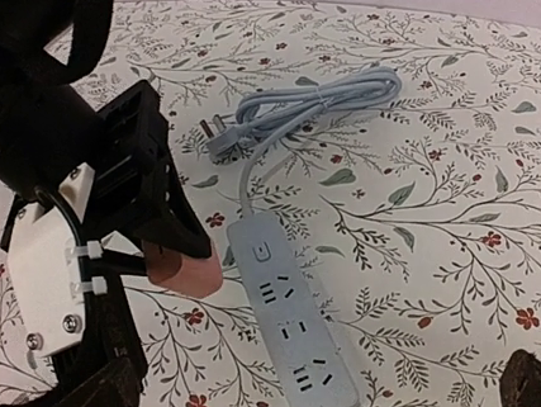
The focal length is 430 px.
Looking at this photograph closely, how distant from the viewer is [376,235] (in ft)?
1.155

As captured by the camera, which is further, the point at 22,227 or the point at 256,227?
the point at 256,227

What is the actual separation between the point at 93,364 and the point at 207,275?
4.69 inches

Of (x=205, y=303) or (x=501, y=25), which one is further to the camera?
(x=501, y=25)

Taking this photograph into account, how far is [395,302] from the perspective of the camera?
31.2cm

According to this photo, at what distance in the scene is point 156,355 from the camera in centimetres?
32.3

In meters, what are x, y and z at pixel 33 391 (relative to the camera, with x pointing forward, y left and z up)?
(0.316, 0.207, -0.165)

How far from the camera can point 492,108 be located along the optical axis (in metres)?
0.417

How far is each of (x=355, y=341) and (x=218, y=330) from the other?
105 millimetres

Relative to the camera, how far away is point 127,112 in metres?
0.199

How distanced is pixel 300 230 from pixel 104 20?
0.884 feet

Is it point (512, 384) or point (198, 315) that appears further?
point (198, 315)

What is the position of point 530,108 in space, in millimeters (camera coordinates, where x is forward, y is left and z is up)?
(406, -284, 100)

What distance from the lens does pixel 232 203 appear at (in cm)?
40.6

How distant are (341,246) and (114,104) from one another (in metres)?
0.216

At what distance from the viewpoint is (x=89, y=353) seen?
0.465 ft

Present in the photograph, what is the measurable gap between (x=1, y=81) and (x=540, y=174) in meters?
0.415

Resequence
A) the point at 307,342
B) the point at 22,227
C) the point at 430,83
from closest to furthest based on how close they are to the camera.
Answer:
the point at 22,227 < the point at 307,342 < the point at 430,83

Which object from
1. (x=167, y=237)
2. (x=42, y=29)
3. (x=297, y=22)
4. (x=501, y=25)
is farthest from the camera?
(x=297, y=22)

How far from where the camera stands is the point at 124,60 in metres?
0.636

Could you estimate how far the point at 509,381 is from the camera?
8.9 cm

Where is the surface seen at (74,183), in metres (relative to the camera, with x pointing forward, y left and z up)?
(0.171, 0.083, 0.007)

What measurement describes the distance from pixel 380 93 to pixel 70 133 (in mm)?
353
